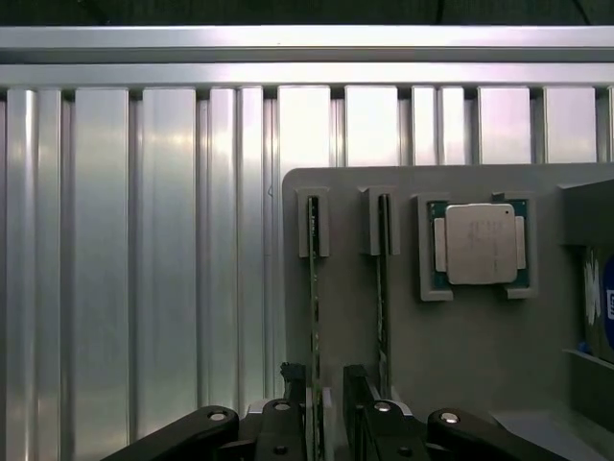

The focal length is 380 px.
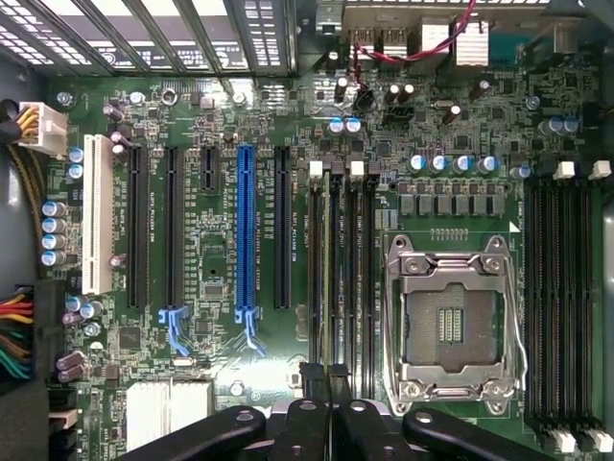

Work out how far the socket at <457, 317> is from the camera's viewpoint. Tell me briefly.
The depth is 21.2 cm.

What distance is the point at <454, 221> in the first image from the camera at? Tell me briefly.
Roughly 20.1 cm from the viewpoint.

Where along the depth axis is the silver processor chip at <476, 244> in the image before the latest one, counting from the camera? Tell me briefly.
It's roughly 20.0 cm from the lens.

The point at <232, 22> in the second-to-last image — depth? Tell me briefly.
Roughly 108.4 cm from the viewpoint.

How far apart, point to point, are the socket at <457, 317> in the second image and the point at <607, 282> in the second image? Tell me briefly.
The distance is about 9.0 cm.

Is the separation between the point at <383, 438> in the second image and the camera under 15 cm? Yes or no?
Yes.

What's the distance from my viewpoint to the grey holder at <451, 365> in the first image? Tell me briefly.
It's 21.2 cm away.

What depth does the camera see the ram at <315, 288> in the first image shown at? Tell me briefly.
That's 19.7 cm.

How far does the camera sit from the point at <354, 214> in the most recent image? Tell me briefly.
Looks like 21.3 cm.

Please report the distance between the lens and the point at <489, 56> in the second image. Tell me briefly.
Close to 21.1 cm.

